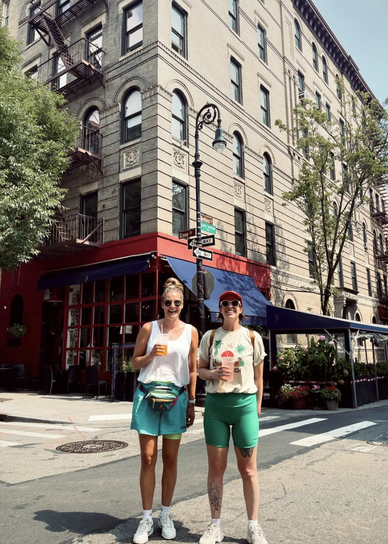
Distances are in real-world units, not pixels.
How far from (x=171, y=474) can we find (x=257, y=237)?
18.1 m

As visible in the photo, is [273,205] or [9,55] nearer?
[9,55]

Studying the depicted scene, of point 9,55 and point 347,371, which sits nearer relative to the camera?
point 347,371

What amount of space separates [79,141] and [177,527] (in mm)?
17206

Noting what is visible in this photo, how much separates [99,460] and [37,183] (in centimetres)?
1026

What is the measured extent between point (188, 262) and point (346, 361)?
247 inches

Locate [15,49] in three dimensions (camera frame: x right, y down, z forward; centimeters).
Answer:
(-655, -816, 1648)

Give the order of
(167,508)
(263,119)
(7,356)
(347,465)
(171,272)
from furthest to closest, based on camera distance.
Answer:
(263,119), (7,356), (171,272), (347,465), (167,508)

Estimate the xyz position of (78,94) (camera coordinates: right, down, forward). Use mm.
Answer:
(-4937, -7612, 19266)

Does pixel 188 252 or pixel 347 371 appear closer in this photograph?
pixel 347 371

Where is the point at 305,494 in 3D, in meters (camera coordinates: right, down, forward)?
(1.15, 2.29, 4.61)

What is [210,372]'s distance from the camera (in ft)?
11.3

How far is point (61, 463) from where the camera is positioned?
6.26 m

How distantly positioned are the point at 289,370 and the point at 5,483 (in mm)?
9715

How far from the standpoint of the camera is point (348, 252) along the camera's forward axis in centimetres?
3086

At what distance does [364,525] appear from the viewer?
3766 mm

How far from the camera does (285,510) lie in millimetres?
4098

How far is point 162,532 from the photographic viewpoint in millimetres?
3432

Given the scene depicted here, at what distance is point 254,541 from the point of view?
127 inches

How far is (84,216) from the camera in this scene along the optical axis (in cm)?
1683

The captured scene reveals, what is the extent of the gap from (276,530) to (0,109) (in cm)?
1377

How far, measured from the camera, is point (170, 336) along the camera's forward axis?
3.72 metres

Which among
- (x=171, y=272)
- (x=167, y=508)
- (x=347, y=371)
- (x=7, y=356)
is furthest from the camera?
(x=7, y=356)
